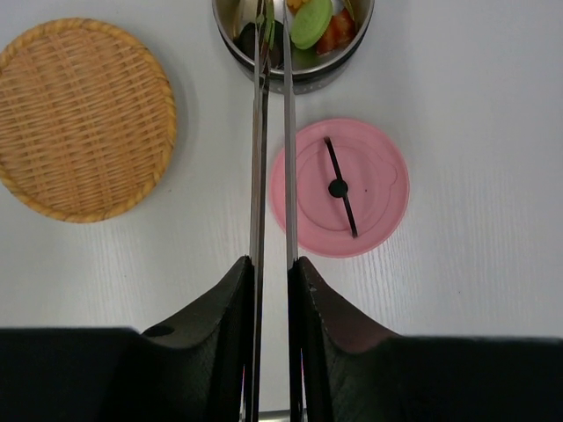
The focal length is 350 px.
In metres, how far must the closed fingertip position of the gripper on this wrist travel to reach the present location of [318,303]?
0.06

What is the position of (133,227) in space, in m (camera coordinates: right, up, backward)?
(-0.142, -0.013, -0.328)

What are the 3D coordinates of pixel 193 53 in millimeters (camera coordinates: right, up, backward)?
(-80, 147, -313)

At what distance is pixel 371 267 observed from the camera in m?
0.32

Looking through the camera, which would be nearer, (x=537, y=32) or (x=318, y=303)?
(x=318, y=303)

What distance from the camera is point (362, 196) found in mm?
303

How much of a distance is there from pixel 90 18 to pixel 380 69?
0.885 ft

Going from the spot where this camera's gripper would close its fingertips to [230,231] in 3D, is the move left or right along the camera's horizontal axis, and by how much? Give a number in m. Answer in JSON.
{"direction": "left", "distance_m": 0.045}

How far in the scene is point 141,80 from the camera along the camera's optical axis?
0.30 metres

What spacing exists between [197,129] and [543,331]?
375 millimetres

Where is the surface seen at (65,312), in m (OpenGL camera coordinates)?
(-0.214, -0.098, -0.338)

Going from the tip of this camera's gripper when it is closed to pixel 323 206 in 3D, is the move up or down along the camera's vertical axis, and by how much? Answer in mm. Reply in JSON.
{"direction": "up", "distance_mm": 27}

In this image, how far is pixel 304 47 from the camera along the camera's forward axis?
29.4 cm

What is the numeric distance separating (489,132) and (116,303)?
0.39 metres

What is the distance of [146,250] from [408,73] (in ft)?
0.96

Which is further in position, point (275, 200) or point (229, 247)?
point (229, 247)

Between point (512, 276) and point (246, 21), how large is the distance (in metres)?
0.33

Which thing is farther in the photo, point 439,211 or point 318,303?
point 439,211

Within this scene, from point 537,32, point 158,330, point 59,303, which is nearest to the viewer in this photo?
point 158,330

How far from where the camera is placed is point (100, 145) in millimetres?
314

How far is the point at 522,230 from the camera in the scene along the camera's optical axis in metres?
0.32

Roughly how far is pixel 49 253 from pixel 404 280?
1.125 ft

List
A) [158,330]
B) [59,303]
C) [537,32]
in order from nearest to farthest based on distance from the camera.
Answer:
1. [158,330]
2. [537,32]
3. [59,303]

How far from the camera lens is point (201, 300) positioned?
9.5 centimetres

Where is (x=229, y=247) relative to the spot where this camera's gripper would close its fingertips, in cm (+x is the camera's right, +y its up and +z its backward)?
(-4.6, -1.2, -17.8)

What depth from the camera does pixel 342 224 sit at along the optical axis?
30.5 cm

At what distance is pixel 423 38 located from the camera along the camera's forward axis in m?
0.30
